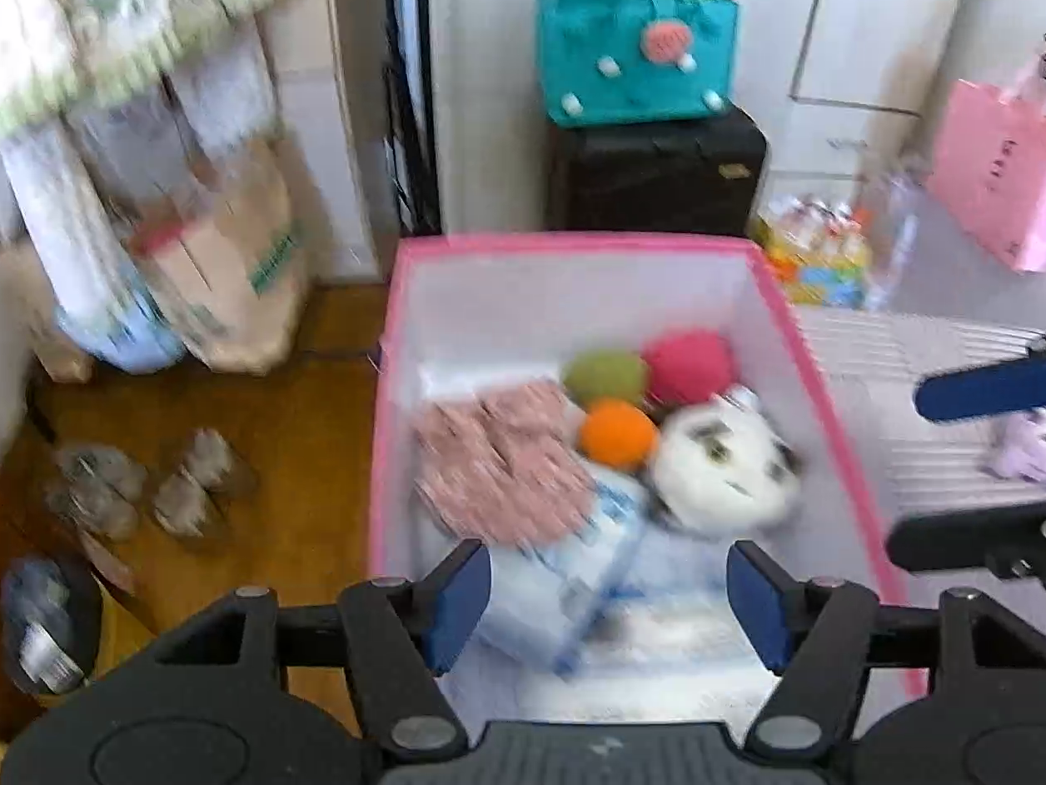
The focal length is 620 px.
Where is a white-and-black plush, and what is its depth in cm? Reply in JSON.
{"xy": [723, 468], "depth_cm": 29.3}
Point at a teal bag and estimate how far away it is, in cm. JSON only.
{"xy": [637, 57], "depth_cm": 79.7}
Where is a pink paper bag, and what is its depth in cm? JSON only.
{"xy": [1003, 170], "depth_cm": 85.7}
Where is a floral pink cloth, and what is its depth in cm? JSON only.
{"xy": [498, 462], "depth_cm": 31.1}
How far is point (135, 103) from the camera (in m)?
0.812
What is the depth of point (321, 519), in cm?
101.2
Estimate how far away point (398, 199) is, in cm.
134.0
